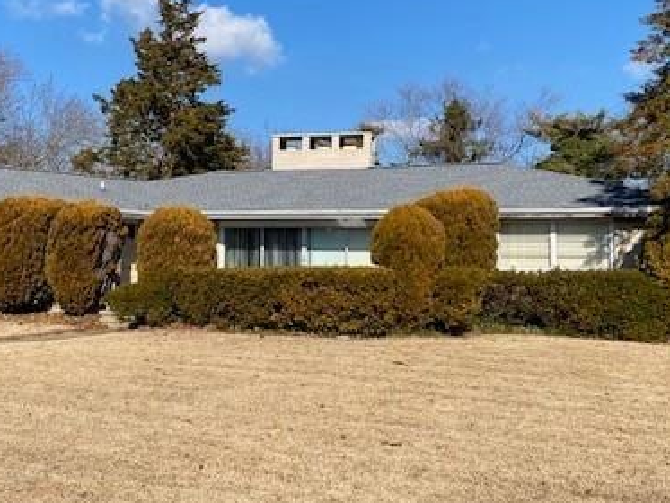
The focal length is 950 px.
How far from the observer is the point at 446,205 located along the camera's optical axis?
18.8 m

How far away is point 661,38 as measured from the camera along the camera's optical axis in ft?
59.9

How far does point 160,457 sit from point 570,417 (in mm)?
3991

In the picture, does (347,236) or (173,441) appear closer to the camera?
(173,441)

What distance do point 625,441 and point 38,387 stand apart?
6230 mm

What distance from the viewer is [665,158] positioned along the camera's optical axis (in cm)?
1762

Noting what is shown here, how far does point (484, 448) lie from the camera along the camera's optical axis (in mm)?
7884

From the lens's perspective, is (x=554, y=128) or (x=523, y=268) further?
(x=554, y=128)

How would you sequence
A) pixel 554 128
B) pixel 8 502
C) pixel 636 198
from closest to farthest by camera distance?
pixel 8 502 < pixel 636 198 < pixel 554 128

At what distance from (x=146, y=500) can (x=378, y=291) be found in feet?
33.0

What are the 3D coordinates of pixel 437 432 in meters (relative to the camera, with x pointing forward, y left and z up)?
(8.48, -0.88, -1.56)

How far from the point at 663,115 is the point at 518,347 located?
5.65 meters

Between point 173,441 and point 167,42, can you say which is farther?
point 167,42

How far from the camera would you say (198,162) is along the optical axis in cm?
4350

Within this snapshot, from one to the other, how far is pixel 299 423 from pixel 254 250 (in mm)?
16321

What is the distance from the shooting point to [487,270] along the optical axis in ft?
61.0

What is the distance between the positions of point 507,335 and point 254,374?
6714mm

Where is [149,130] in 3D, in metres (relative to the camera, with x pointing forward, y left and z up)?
(43.66, 8.62, 5.64)

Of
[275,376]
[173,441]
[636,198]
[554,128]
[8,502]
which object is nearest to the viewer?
[8,502]

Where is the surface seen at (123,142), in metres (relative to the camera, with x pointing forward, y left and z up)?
(43.67, 9.89, 5.06)

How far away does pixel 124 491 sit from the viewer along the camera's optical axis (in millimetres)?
6411

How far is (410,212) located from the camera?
16700mm

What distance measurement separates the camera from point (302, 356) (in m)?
13.4
